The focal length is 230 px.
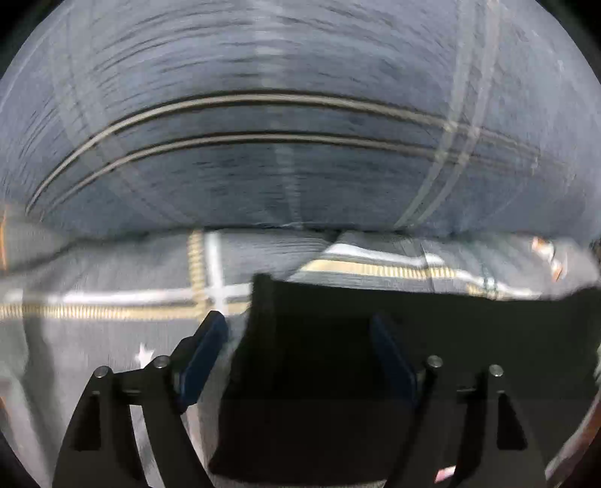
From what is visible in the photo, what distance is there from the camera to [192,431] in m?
0.075

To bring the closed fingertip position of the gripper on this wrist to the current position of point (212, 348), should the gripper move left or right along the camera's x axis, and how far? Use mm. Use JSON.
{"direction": "left", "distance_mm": 36}

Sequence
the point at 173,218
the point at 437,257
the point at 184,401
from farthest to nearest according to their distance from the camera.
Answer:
the point at 437,257, the point at 173,218, the point at 184,401

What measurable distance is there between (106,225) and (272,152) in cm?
11.5

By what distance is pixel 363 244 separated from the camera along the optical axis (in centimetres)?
13.4

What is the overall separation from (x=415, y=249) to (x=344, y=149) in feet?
0.284

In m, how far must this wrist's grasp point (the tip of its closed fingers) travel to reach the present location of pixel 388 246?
0.068

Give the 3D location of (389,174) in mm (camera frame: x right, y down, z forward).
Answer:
(42, -36, 97)

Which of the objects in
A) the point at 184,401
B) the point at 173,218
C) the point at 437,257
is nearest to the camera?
the point at 184,401

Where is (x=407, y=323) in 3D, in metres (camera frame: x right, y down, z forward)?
(0.058, 0.038, 0.109)

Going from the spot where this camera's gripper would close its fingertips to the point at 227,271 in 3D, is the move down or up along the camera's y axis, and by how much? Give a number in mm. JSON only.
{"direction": "up", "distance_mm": 25}

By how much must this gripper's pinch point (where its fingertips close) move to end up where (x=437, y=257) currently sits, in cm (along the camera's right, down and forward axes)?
(9.0, -3.1, 0.1)

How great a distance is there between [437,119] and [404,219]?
0.069 m

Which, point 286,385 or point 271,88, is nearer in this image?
point 271,88

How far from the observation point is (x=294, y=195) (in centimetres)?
10.6

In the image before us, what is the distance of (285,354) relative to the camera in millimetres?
97

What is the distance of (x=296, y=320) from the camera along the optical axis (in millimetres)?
105

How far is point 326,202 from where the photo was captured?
4.41 inches

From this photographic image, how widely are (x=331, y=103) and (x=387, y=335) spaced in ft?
0.304

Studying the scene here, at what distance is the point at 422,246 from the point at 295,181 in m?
0.096

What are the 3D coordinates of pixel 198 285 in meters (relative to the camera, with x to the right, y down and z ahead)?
(-0.051, 0.017, 0.108)

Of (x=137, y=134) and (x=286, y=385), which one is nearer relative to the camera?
(x=137, y=134)

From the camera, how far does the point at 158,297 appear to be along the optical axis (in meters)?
0.104

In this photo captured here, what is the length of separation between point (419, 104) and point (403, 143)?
0.064 feet

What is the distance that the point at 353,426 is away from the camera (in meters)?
0.083

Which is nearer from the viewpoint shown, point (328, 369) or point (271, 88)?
point (271, 88)

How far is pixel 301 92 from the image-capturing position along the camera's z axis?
0.206 feet
